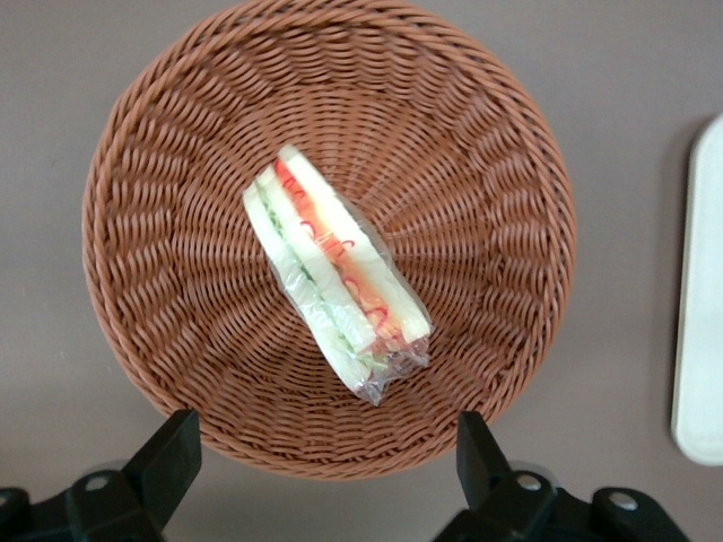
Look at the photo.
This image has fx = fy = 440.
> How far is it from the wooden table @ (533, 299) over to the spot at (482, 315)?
Not in this picture
